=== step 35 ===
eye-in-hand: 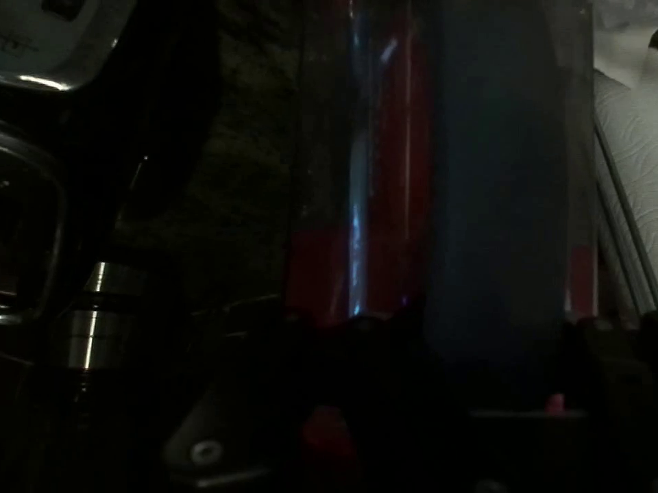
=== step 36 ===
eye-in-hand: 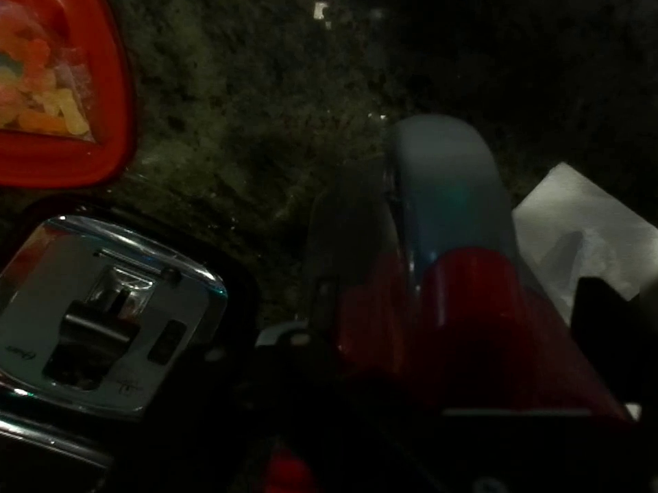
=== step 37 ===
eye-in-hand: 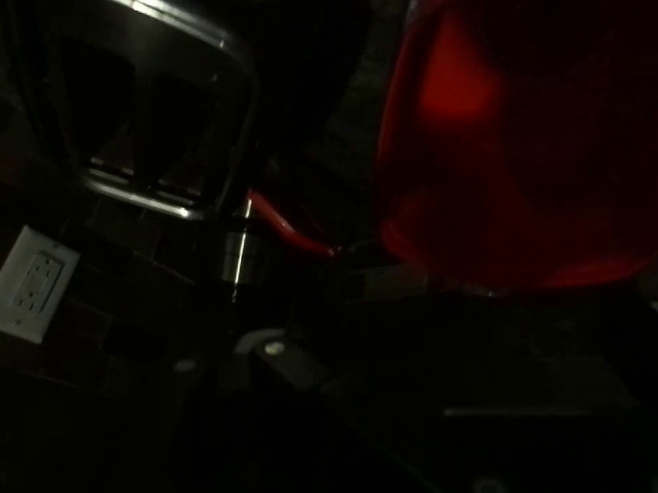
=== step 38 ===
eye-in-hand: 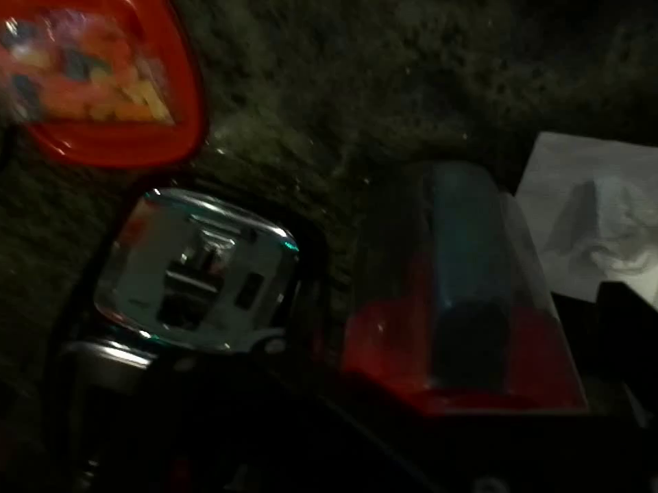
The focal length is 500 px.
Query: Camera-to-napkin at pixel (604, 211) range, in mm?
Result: About 408 mm from the camera.
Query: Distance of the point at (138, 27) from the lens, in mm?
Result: Maybe 369 mm.
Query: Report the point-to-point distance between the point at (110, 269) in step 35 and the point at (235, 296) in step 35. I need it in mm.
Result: ~172 mm
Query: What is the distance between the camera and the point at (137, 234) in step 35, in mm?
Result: 592 mm, roughly.
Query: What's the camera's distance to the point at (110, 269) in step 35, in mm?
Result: 612 mm from the camera.
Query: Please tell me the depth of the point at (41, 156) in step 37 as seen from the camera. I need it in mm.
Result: It's about 655 mm away.
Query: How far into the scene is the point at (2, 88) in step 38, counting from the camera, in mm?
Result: Estimated at 390 mm.
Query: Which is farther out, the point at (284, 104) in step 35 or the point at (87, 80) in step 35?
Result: I think the point at (284, 104) in step 35.
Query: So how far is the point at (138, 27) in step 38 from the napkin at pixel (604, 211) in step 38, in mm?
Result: Roughly 389 mm in a straight line.
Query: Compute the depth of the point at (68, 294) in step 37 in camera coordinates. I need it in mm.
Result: Close to 663 mm.
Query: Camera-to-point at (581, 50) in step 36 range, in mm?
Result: The depth is 323 mm.
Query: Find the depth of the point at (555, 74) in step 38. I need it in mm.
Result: About 356 mm from the camera.
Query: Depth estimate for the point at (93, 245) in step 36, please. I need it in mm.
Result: 343 mm, roughly.
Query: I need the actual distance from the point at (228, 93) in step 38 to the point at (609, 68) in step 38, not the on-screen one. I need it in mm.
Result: It comes to 284 mm.
